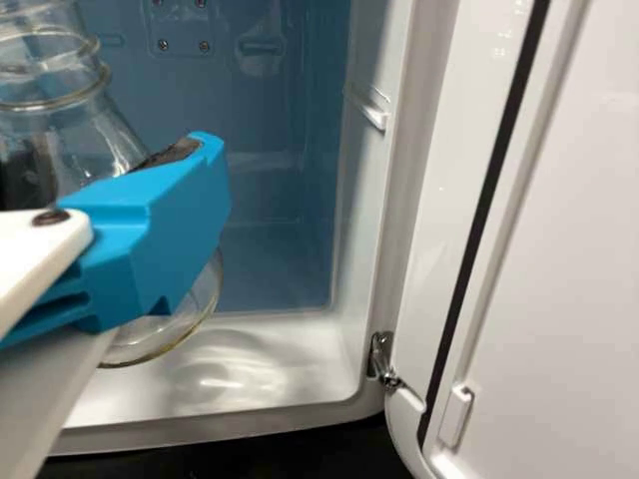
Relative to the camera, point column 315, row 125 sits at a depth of 335 mm.
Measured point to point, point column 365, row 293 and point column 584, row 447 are 108 mm apart.
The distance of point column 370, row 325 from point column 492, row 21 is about 147 mm.
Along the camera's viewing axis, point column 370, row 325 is 228 mm out.
